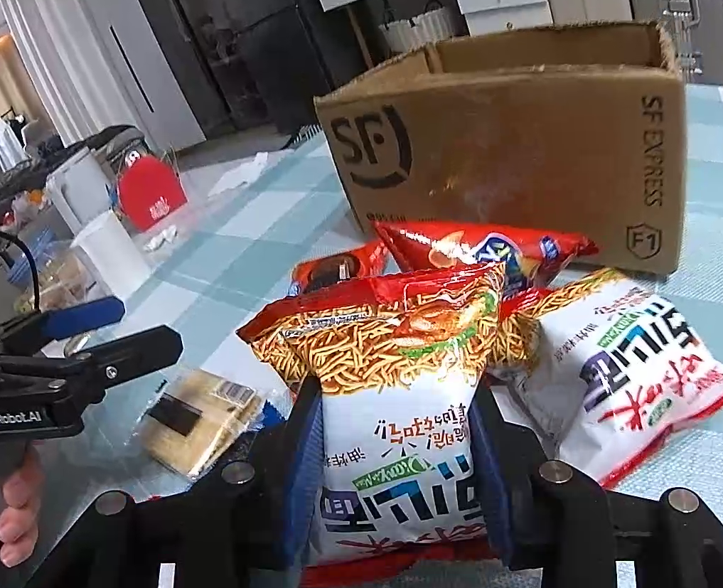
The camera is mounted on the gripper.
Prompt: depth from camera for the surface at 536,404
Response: Depth: 14.8cm.

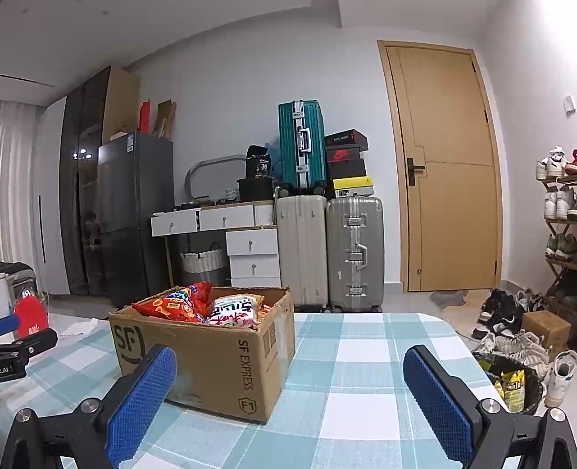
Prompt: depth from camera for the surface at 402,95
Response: Depth: 207.0cm.

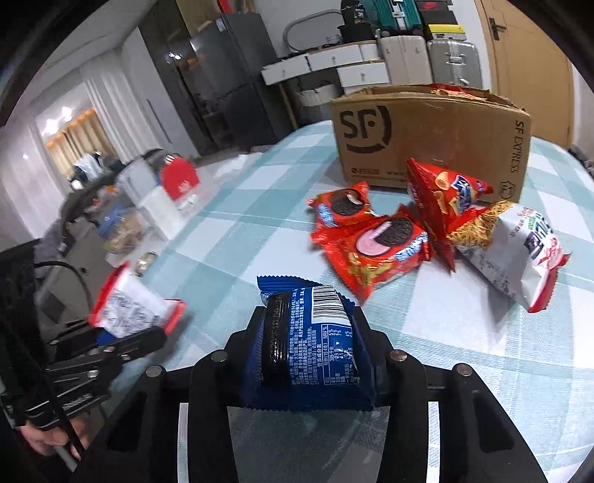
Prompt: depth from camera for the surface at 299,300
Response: Depth: 11.1cm.

